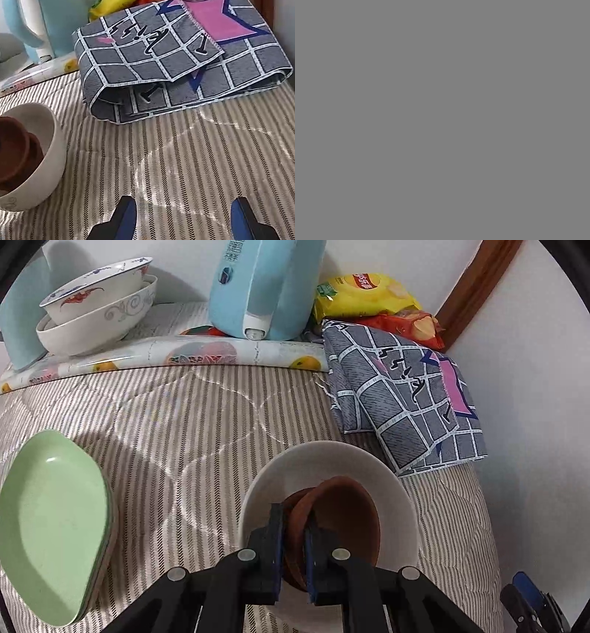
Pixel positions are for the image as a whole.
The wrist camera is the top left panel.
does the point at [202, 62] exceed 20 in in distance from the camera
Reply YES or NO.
NO

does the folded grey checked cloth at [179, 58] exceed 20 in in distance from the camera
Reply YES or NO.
NO

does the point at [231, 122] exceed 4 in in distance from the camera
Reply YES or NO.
YES

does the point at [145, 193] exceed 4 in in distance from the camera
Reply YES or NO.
YES

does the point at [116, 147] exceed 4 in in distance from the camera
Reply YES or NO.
YES

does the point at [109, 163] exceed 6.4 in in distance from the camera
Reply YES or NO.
YES

